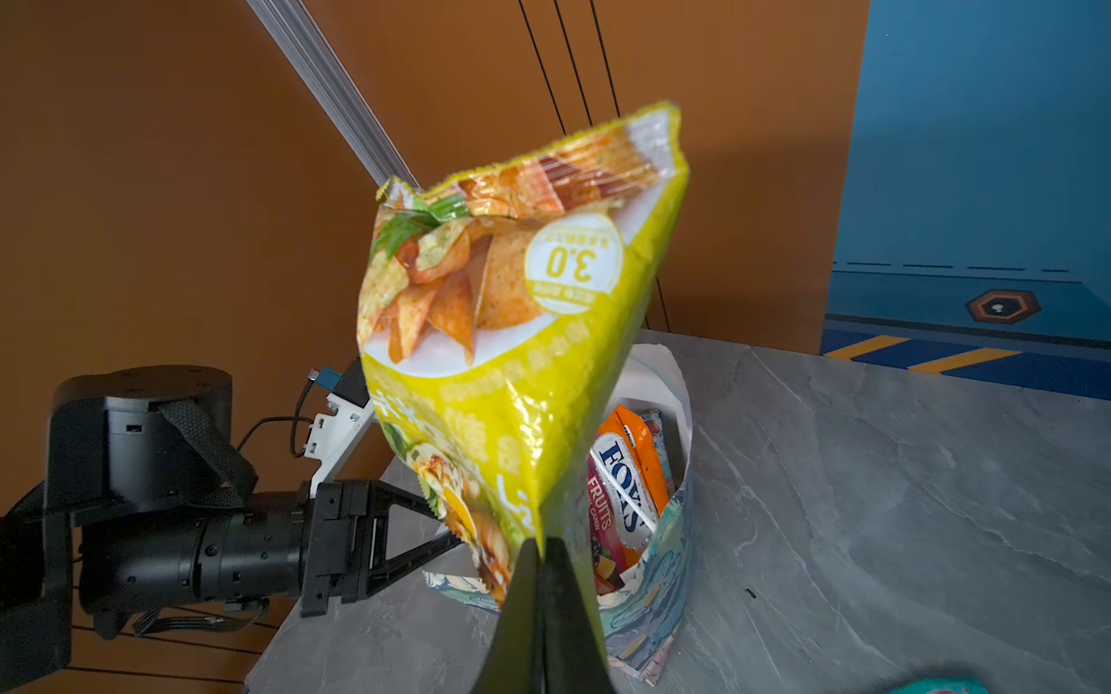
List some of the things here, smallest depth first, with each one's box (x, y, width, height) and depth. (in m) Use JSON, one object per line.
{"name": "fabric storage basket", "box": [424, 344, 269, 341], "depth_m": 0.264}
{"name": "orange Fox's candy bag", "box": [599, 405, 70, 110], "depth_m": 0.338}

